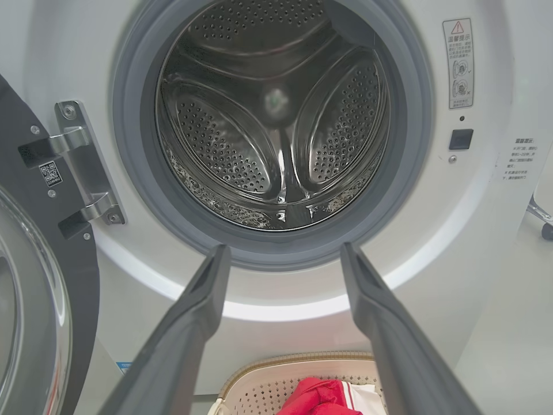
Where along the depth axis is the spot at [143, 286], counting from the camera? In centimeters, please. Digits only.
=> 41.0
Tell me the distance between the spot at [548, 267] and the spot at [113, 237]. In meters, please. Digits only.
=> 1.435
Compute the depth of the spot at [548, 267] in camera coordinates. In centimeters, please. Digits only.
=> 101.7
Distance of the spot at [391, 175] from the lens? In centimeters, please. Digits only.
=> 33.6
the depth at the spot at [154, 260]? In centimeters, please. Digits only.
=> 38.8
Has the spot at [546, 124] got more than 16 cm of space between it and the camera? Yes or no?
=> yes
